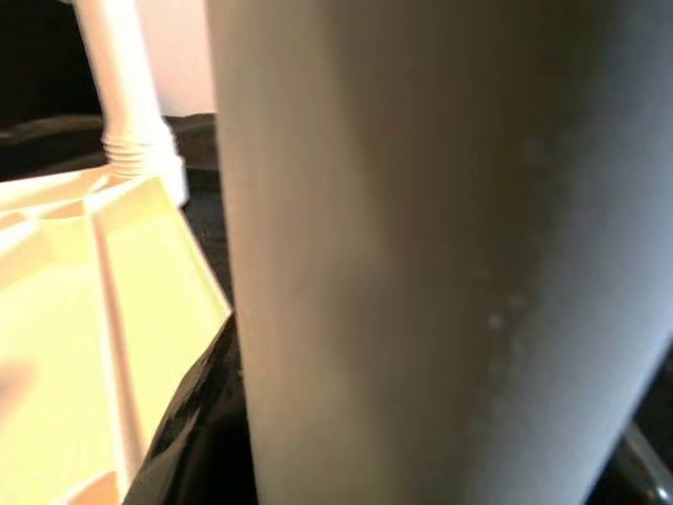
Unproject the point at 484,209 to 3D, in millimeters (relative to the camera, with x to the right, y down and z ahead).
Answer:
(15, -4, 45)

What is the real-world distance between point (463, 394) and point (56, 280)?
259 mm

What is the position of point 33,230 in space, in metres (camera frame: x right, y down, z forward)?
(-0.189, -0.011, 0.260)

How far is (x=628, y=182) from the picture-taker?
0.04 meters

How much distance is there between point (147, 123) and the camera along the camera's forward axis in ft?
0.96

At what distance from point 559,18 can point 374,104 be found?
0.060 feet

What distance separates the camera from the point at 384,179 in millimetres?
45

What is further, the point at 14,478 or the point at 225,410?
the point at 14,478

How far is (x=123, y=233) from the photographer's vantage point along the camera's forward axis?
0.907ft

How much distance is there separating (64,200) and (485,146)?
30.5 cm

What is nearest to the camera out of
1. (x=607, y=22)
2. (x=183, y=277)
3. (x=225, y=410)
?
(x=607, y=22)

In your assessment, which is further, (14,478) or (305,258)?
(14,478)

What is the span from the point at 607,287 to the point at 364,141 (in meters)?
0.03

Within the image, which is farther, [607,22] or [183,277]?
[183,277]

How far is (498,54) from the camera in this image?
40mm

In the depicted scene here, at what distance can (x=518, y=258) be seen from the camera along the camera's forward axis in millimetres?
46

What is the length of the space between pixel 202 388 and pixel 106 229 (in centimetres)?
24.8

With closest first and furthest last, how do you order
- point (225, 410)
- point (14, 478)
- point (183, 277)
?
point (225, 410), point (14, 478), point (183, 277)

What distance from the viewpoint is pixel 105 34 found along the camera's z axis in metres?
0.26

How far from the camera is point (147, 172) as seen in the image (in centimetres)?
29.4

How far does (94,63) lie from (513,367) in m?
0.31

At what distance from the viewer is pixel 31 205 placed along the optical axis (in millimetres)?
268

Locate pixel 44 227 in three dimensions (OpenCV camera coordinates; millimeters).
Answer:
(-184, -13, 264)
